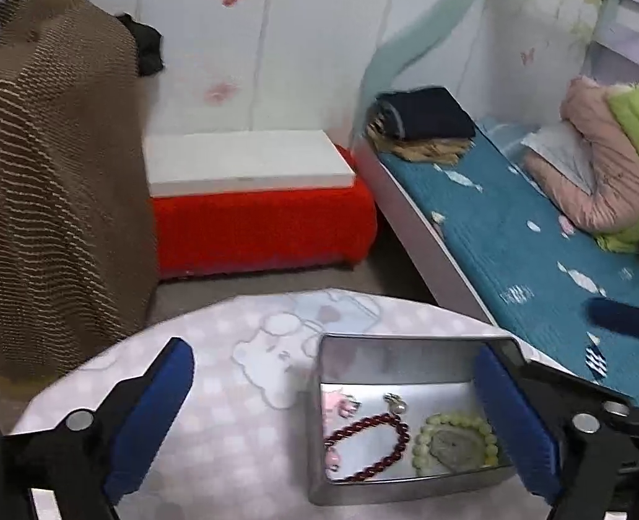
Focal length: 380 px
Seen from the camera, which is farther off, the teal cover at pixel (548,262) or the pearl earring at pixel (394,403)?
The teal cover.
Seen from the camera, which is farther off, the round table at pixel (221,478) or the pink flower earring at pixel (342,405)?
The pink flower earring.
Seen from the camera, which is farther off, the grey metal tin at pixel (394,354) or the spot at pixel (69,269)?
The spot at pixel (69,269).
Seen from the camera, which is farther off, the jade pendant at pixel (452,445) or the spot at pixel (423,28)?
The spot at pixel (423,28).
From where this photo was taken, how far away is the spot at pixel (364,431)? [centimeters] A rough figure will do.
25cm.
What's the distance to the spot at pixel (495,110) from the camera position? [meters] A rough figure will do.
1.43m.
